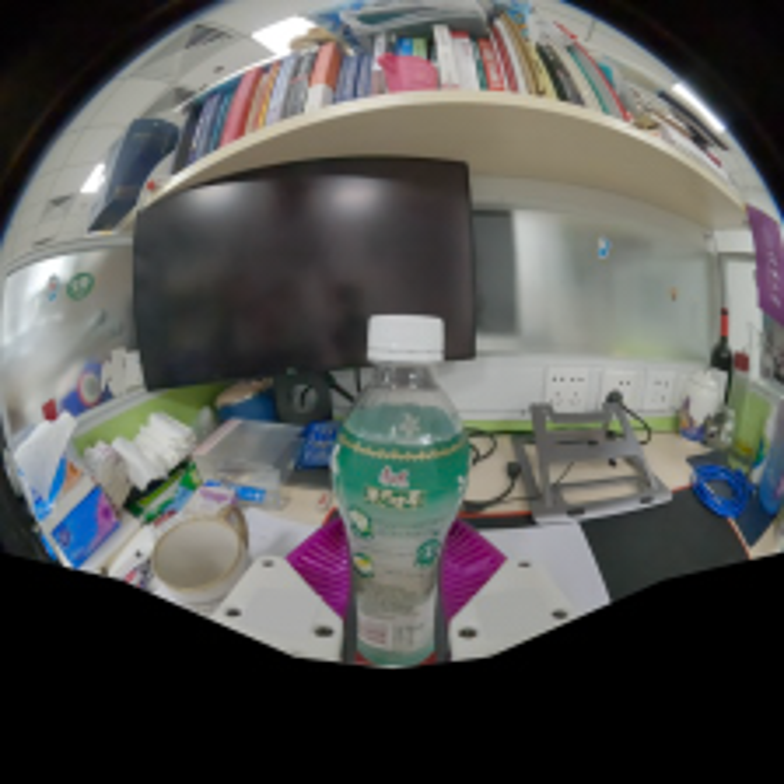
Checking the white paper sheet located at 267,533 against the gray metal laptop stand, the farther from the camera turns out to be the gray metal laptop stand.
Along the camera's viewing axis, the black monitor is 15 inches out.
